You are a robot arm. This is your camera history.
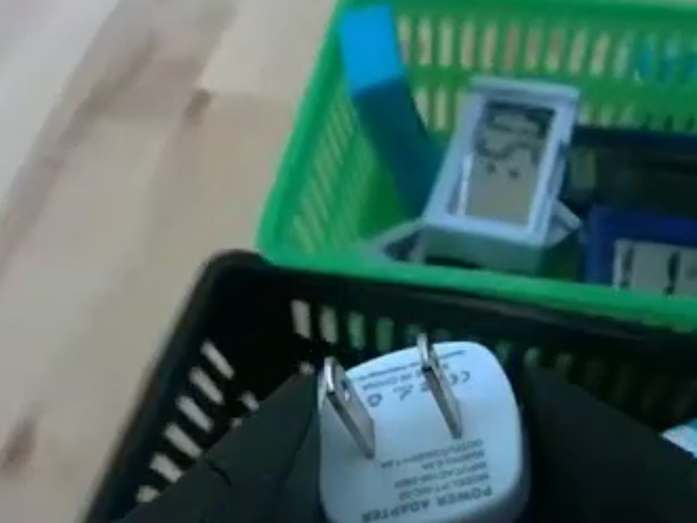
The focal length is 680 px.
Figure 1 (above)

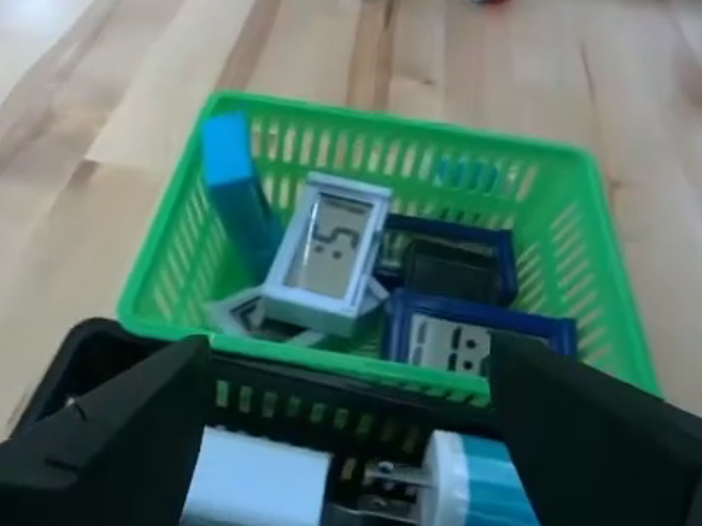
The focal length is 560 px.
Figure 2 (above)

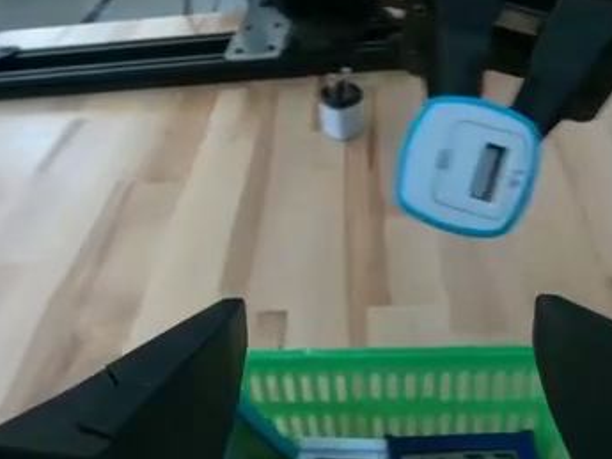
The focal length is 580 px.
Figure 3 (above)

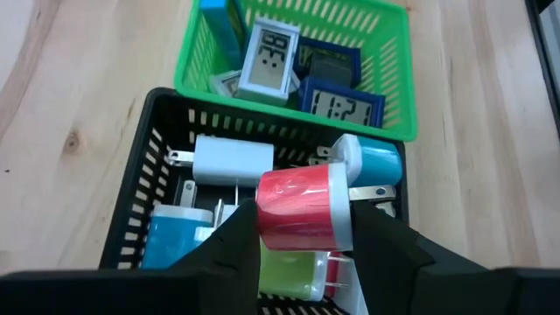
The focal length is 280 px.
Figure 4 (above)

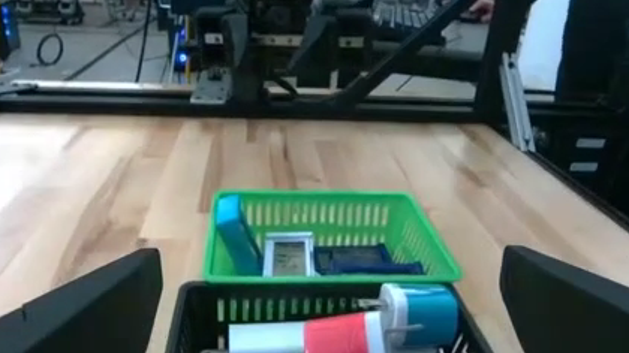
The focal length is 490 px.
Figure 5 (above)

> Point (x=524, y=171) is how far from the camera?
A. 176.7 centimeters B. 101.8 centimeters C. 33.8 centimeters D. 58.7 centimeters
D.
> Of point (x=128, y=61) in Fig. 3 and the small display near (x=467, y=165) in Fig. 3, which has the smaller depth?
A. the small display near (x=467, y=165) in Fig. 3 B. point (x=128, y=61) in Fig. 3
A.
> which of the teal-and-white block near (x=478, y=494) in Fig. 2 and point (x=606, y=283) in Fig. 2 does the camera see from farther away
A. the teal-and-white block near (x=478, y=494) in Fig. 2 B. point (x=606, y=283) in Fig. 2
B.
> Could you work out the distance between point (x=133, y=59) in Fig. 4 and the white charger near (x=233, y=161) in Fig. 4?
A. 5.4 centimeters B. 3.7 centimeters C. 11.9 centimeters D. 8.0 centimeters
C.
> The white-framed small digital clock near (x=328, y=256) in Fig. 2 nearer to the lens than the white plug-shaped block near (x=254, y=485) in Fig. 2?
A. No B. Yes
A.
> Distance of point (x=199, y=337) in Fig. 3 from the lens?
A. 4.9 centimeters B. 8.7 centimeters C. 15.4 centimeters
B.
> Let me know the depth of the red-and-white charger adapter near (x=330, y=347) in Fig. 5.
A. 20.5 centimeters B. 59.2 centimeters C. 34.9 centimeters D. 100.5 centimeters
A.
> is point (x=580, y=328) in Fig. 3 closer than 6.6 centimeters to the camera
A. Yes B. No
B.
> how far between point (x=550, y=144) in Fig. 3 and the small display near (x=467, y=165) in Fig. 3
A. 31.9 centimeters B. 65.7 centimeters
A.
